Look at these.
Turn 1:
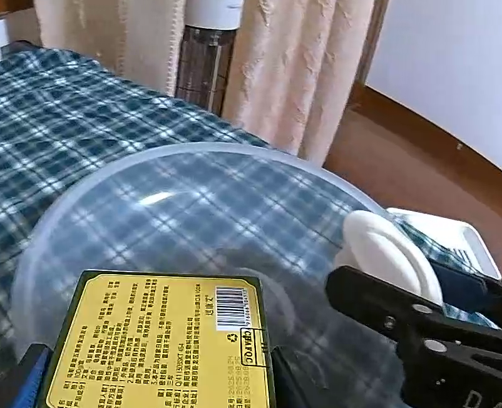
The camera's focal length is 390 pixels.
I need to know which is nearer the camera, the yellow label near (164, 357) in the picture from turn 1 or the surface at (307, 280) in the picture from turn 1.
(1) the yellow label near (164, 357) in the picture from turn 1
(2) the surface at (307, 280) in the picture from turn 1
(1)
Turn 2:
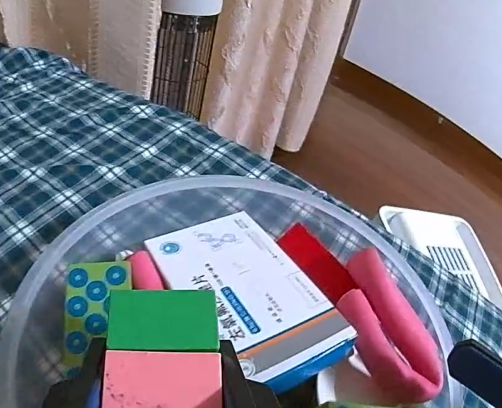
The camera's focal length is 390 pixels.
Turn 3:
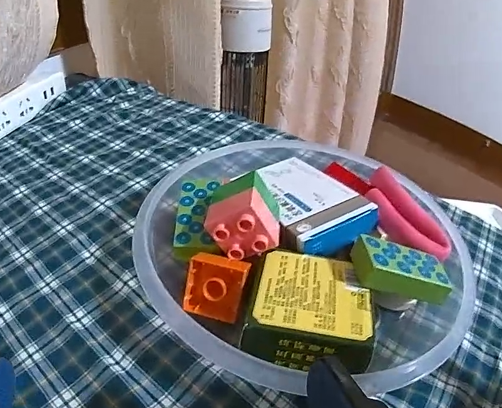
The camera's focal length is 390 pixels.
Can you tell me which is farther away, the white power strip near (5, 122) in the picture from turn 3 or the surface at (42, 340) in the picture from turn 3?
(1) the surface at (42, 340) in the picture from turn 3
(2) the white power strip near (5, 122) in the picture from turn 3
(2)
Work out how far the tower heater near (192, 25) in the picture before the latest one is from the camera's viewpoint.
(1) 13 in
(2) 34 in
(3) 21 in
(3)
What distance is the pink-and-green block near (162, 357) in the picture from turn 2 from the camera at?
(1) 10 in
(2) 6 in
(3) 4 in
(3)
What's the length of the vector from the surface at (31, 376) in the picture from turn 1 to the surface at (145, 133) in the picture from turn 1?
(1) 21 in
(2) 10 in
(2)
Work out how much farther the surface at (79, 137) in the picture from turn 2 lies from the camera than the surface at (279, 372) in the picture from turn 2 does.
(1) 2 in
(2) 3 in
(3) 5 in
(3)
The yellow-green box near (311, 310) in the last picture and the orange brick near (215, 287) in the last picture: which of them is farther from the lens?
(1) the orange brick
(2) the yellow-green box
(1)
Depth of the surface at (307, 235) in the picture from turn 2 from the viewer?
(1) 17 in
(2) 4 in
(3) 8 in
(3)
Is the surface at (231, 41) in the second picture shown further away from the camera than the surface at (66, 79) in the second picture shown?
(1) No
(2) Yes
(2)
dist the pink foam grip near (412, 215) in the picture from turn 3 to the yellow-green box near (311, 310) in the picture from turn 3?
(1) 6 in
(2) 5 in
(2)
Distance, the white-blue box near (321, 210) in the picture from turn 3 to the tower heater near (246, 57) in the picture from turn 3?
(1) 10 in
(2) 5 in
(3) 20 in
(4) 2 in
(3)
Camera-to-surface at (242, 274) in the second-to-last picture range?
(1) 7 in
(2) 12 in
(1)
